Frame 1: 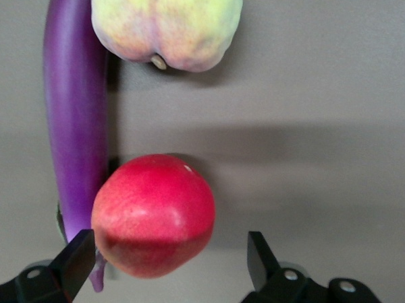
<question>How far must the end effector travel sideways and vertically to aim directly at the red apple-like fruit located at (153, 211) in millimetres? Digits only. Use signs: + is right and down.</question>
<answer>(-10, -22)</answer>
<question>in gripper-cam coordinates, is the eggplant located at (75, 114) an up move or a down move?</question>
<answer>up</answer>
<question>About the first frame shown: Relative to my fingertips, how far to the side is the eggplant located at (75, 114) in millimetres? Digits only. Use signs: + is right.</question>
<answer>-64</answer>
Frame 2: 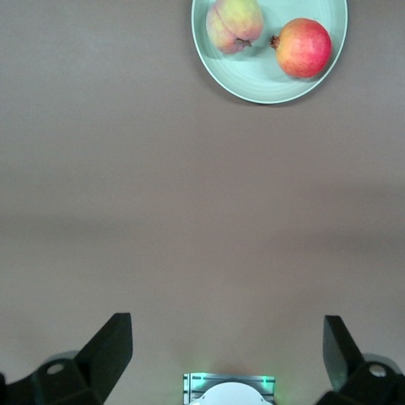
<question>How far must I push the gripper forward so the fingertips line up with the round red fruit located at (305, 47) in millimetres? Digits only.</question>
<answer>295</answer>
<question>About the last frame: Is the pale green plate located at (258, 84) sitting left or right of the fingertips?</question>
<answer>right</answer>
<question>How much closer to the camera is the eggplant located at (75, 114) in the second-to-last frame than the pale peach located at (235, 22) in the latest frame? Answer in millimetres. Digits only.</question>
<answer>262</answer>
